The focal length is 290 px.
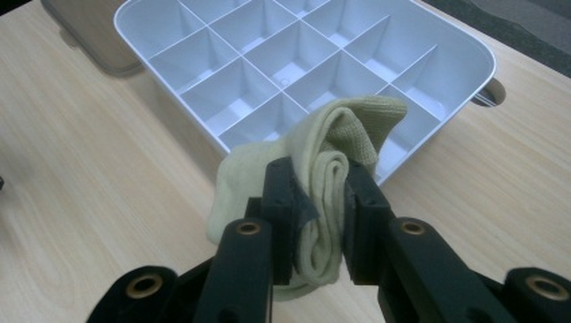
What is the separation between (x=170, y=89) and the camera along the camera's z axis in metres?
0.248

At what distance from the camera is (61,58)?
0.379 m

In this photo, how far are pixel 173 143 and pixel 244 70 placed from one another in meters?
0.110

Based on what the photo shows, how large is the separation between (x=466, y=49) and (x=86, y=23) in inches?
18.61

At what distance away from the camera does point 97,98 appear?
34.9 cm

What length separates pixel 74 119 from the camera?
1.108 feet

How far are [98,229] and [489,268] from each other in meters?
0.360

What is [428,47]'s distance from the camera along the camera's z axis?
29.7 cm

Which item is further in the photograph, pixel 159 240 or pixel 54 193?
pixel 54 193

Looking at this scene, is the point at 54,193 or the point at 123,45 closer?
the point at 54,193

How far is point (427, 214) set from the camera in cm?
27.4

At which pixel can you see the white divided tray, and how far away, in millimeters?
(472, 54), 265 millimeters

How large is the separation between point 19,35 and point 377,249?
1.777 ft

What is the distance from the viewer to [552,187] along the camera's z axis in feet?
0.922

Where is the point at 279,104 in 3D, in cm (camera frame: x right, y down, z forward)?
(-0.5, -5.5, 28.4)

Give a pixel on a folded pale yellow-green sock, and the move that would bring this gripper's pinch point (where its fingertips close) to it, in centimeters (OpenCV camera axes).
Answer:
(323, 167), offset (0.3, -0.5, -2.6)

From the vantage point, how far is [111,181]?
0.993 ft

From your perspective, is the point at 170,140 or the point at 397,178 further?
the point at 170,140

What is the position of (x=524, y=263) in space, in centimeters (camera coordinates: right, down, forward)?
(20.9, 8.9, 25.3)
